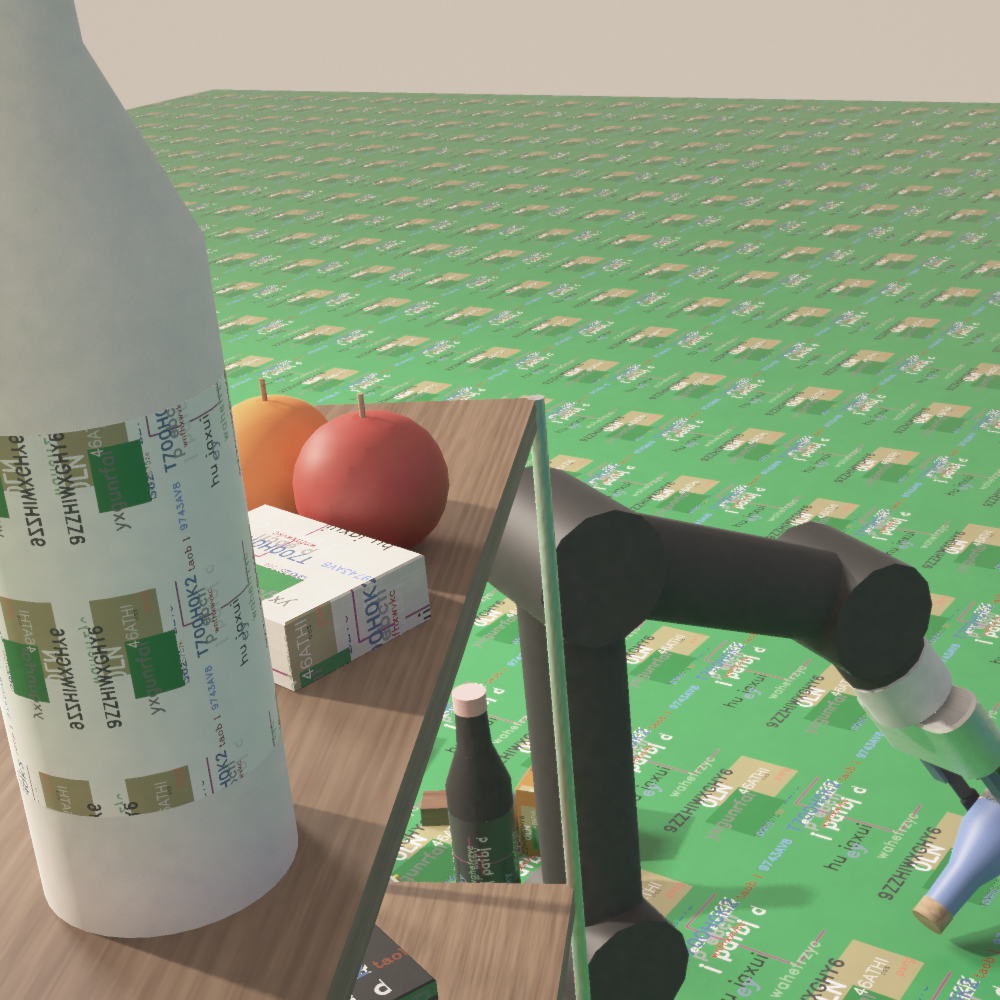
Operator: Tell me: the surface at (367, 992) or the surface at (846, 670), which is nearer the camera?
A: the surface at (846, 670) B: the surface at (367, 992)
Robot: B
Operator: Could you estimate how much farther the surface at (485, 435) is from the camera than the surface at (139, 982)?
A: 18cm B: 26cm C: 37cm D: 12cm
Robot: C
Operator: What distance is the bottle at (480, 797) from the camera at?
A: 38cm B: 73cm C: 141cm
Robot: C
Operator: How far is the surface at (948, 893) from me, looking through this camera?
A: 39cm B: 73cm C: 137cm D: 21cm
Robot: C
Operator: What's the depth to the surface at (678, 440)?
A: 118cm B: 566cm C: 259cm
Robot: C
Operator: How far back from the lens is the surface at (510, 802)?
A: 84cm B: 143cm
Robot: B
